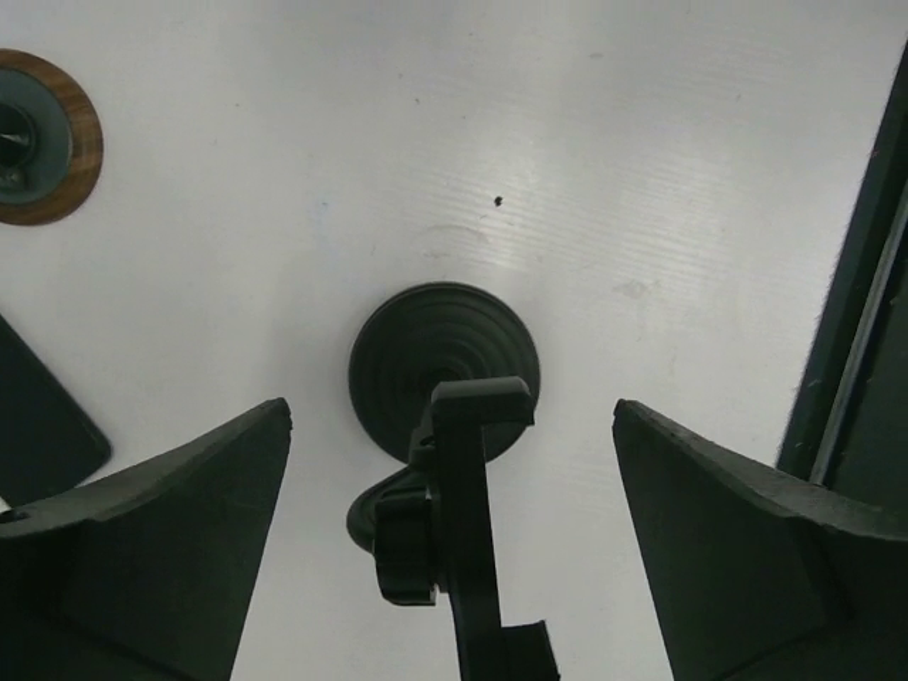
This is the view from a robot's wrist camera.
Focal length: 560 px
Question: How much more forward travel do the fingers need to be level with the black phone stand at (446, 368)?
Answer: 4.4 inches

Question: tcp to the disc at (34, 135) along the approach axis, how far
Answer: 7.8 inches

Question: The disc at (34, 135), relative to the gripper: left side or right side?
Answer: left

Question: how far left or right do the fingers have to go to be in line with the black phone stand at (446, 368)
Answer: 0.2 inches left

